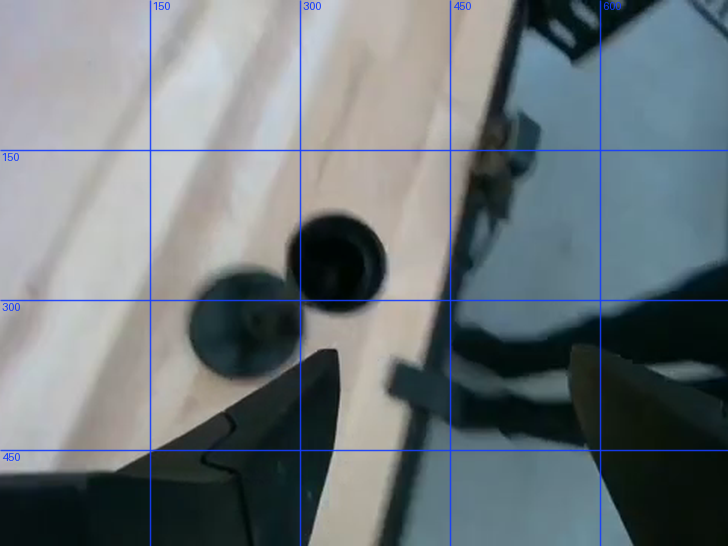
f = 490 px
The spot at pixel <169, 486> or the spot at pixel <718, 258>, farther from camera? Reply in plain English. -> Seen from the camera, of the spot at pixel <169, 486> and the spot at pixel <718, 258> the further one is the spot at pixel <718, 258>.
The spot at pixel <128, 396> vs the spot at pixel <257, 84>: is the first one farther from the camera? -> no
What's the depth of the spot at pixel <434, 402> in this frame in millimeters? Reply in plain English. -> Looking through the camera, the spot at pixel <434, 402> is about 334 mm away.
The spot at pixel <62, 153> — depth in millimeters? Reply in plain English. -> The distance from the camera to the spot at pixel <62, 153> is 289 mm.
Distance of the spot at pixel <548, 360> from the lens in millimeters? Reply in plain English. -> The spot at pixel <548, 360> is at a depth of 1104 mm.
